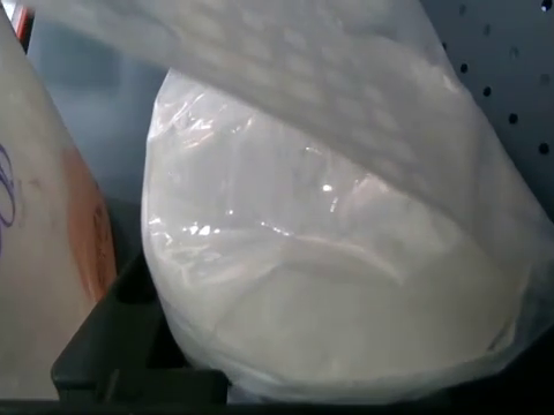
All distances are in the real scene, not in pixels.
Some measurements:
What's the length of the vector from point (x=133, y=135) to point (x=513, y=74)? Roughly 0.253 meters.
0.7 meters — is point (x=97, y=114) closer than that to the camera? Yep.
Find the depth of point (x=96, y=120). Roughly 0.296 meters.
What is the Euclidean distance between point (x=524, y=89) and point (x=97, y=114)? Roughly 0.290 meters.
